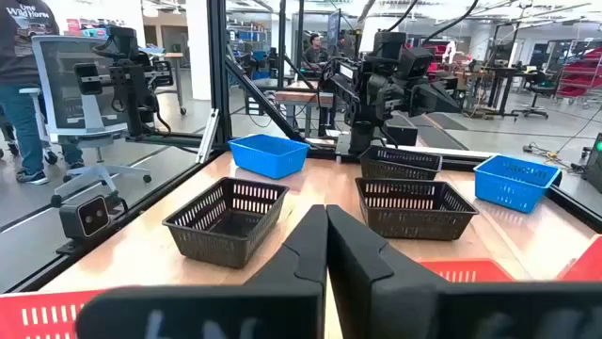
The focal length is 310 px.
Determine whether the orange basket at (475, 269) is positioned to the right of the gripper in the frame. yep
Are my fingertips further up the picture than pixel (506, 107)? nope
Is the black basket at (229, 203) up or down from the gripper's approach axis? down
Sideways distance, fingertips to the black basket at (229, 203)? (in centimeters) 13.2 left
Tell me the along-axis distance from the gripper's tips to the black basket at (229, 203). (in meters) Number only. 0.361
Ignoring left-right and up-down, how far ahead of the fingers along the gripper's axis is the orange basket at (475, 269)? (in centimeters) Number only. 16.3
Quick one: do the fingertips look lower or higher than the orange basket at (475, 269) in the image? higher
